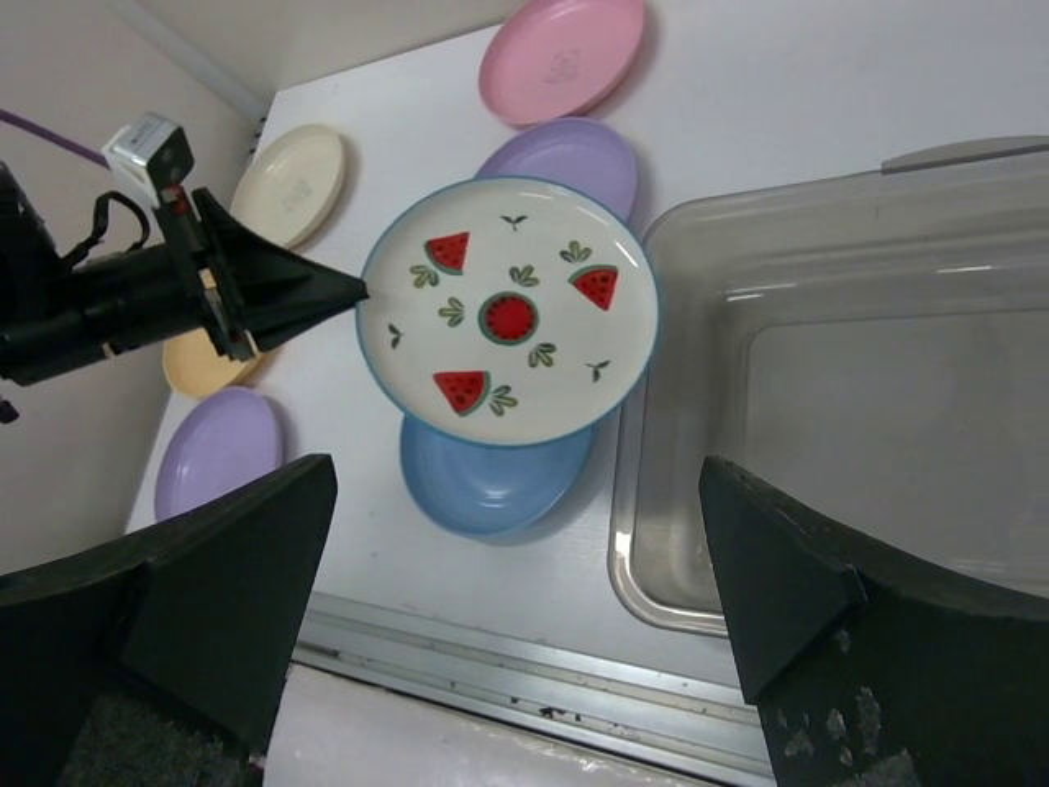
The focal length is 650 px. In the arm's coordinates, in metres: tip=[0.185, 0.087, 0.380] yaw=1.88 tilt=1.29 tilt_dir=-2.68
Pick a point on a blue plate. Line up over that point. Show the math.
Blue plate: pixel (479, 491)
Going straight down, the gripper lands at: (775, 592)
Gap right in the image ≈ -0.243 m
Gap up in the image ≈ 0.096 m
Image right, in the arm's axes = (cos(yaw), sin(yaw)) = (cos(1.88), sin(1.88)) = (-0.304, 0.953)
Image up, in the arm's axes = (-sin(yaw), cos(yaw)) = (-0.953, -0.304)
Move = gap right · image right + gap up · image up = -0.243 · (-0.304, 0.953) + 0.096 · (-0.953, -0.304) = (-0.018, -0.261) m
New position = tip + move = (0.185, 0.087) + (-0.018, -0.261) = (0.167, -0.174) m
Length of the move = √((-0.018)² + (-0.261)²) = 0.262 m
Already lined up (within 0.02 m)? 0.262 ≥ 0.02, so no
